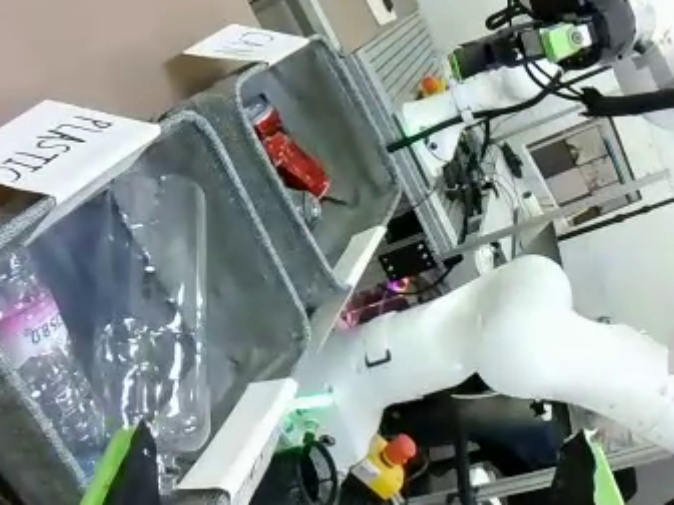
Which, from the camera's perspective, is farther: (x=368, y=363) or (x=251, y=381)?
(x=368, y=363)

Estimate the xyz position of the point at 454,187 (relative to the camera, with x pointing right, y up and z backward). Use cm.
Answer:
(35.4, 19.7, -216.8)

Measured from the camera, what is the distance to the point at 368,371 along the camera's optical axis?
2.969 feet

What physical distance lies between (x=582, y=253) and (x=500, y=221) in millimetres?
1465

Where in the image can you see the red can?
(285,157)

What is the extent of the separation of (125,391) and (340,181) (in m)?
0.465

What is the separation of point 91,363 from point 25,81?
23.1 cm

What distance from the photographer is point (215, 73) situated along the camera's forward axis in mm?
776

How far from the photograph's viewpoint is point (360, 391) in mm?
922

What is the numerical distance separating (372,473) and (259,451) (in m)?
0.562

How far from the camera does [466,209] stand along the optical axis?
2.199 metres

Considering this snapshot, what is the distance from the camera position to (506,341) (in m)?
0.774

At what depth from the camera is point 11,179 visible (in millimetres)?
396

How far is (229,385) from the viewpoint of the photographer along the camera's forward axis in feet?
1.907

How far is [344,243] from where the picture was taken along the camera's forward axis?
32.03 inches

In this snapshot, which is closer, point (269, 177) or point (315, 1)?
point (269, 177)

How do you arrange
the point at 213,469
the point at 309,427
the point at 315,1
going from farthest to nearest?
1. the point at 315,1
2. the point at 309,427
3. the point at 213,469

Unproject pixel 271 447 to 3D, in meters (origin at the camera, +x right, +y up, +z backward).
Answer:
(-0.049, -0.148, -0.536)
